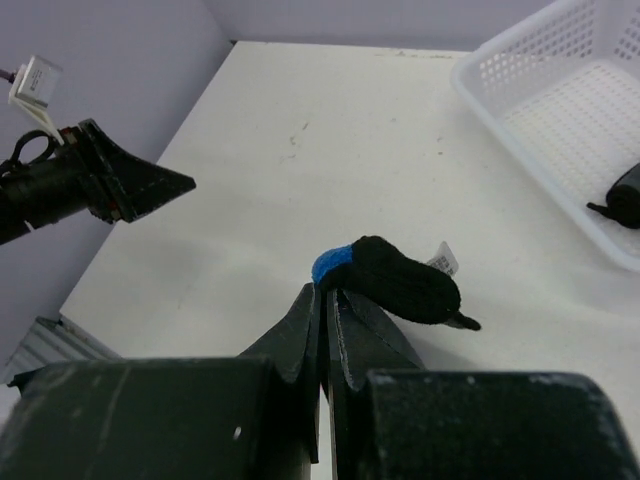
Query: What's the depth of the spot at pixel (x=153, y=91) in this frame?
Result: Approximately 81.8 centimetres
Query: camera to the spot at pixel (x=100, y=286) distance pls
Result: Approximately 72.7 centimetres
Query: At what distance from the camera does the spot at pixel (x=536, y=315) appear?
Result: Approximately 45.4 centimetres
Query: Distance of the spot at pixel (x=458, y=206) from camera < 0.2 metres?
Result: No
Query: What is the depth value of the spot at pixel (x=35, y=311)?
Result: Approximately 73.8 centimetres
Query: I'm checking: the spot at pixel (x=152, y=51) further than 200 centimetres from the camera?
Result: No
